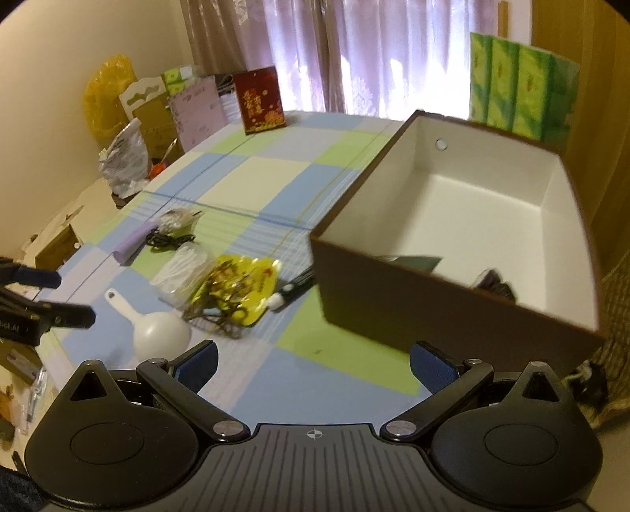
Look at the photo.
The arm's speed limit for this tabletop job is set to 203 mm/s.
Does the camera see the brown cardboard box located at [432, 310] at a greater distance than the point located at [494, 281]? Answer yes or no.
No
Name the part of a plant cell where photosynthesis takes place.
Photosynthesis takes place in the chloroplasts.
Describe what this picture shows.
A black two-jawed gripper is in front of a table with a checked cloth, where small items lie scattered beside a big open box with a white inside, and a curtained window is behind.
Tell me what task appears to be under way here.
The gripper may be about to tidy the loose items on the table, perhaps into the open box, but nothing is clearly being held yet.
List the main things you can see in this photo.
There is a large open box, a white scoop or ladle, a yellow packet, a dark red box, green packs, a checked tablecloth, curtains and a black gripper.
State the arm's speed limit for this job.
The arm's speed limit is 203 mm/s.
